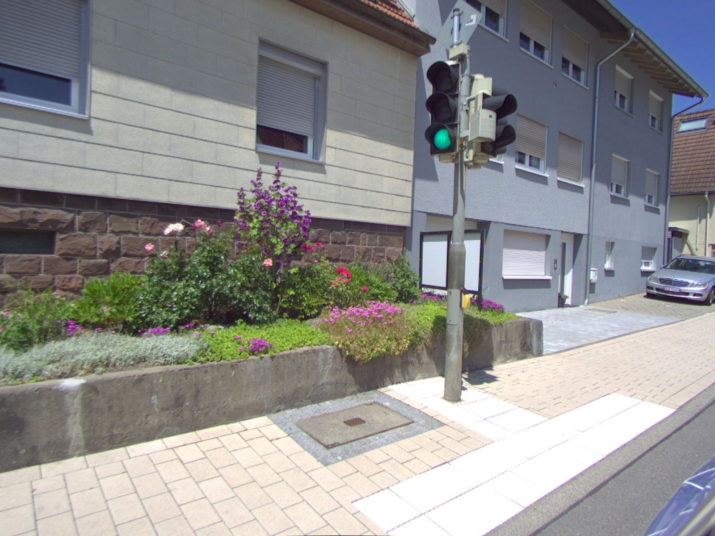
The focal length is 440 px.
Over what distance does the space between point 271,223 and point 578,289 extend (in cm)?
1136

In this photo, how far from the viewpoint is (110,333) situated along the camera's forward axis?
161 inches

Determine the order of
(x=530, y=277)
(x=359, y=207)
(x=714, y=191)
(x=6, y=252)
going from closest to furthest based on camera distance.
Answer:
(x=6, y=252) → (x=359, y=207) → (x=530, y=277) → (x=714, y=191)

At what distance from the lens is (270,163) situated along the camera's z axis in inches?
253

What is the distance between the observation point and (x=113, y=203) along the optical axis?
5123 mm

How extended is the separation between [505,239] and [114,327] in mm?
8998

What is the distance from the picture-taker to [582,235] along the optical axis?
13372mm

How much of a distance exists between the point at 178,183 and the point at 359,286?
2.68m

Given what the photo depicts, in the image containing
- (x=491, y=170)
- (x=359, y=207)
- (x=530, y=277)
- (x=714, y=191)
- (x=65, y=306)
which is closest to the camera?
(x=65, y=306)

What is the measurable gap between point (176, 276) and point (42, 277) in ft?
5.07

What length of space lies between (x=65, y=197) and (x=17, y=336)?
1.92 metres

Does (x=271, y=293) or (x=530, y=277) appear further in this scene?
(x=530, y=277)

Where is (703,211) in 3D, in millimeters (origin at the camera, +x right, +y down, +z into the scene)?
(17212, -2738, 22699)

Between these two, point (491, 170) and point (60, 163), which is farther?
point (491, 170)

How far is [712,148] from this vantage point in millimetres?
23706

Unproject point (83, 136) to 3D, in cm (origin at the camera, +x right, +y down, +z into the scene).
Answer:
(-309, -142, 487)

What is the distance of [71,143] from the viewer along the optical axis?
4819 mm

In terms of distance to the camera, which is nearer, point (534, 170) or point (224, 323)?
point (224, 323)

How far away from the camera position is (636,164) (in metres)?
15.6

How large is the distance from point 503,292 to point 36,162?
9275 mm

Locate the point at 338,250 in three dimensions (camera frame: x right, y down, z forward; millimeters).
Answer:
(-320, -273, 7330)

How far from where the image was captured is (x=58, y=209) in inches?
188

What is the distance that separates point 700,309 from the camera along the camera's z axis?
42.6ft
